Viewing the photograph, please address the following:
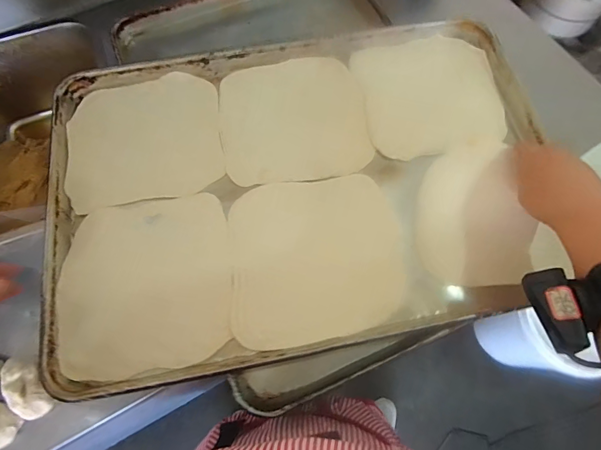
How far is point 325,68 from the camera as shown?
49.9 cm

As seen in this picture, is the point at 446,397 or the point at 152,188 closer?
the point at 152,188

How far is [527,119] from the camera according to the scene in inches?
18.27

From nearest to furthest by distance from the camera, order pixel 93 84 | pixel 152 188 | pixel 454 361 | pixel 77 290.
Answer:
pixel 77 290 → pixel 152 188 → pixel 93 84 → pixel 454 361

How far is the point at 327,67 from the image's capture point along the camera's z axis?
1.636 ft

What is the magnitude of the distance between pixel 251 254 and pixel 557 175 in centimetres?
32.9

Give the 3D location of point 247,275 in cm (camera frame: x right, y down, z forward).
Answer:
(-5.9, 5.6, 40.2)

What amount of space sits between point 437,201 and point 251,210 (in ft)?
0.750

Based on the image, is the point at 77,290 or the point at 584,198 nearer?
the point at 584,198

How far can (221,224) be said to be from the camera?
424 mm

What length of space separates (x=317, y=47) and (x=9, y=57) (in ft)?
1.642

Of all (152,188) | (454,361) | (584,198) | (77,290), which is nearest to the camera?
(584,198)

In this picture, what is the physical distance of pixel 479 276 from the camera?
404 millimetres

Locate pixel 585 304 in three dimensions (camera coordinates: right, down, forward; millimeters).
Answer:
(252, 70, 319)

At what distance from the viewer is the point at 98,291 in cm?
40.2

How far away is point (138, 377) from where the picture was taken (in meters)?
0.360

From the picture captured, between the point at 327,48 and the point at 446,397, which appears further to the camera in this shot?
the point at 446,397

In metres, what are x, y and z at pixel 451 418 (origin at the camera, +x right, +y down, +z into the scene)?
(0.524, 0.676, 1.259)

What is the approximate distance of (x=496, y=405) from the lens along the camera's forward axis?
1210mm

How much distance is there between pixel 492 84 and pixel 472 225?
212 millimetres

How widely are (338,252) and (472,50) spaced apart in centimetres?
35.9

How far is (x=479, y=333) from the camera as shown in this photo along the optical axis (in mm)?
1274

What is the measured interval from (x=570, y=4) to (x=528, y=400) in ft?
4.179
